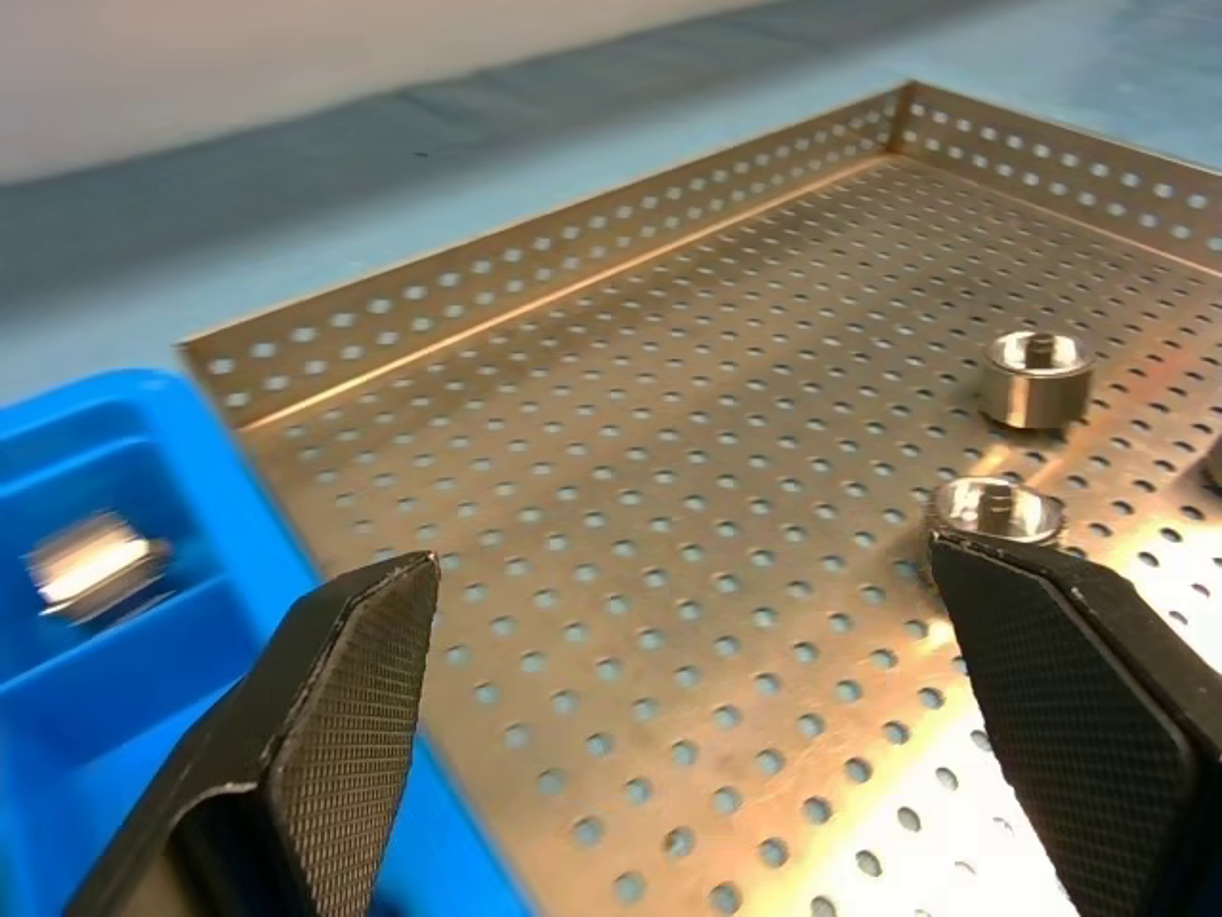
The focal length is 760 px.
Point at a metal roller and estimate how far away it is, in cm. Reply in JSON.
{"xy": [1037, 371], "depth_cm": 26.0}
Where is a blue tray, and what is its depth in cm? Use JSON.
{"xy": [79, 673], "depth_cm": 16.5}
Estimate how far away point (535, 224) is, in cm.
31.0
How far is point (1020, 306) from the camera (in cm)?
32.5
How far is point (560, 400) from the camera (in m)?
0.286
